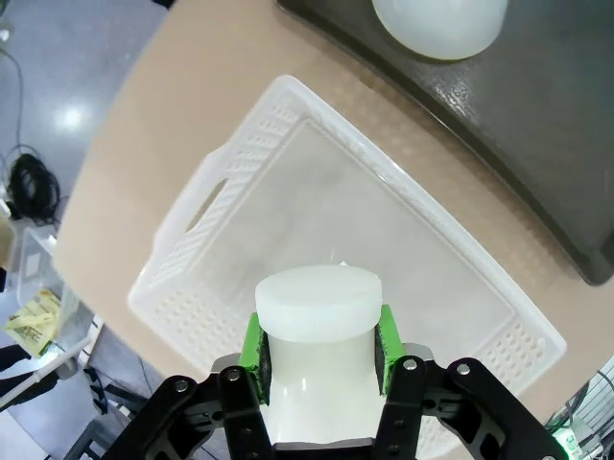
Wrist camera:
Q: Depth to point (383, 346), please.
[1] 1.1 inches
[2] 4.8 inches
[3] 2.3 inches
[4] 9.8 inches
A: [2] 4.8 inches
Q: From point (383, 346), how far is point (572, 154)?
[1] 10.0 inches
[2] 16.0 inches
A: [1] 10.0 inches
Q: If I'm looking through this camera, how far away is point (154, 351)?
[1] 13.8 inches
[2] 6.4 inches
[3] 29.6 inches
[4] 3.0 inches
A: [1] 13.8 inches
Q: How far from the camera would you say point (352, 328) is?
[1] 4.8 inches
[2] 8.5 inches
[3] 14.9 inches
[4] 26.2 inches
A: [1] 4.8 inches
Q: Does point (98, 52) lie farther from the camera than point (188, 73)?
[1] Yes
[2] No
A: [1] Yes
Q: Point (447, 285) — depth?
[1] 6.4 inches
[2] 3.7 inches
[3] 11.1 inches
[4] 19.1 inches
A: [3] 11.1 inches
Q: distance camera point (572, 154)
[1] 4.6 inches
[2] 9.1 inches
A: [2] 9.1 inches
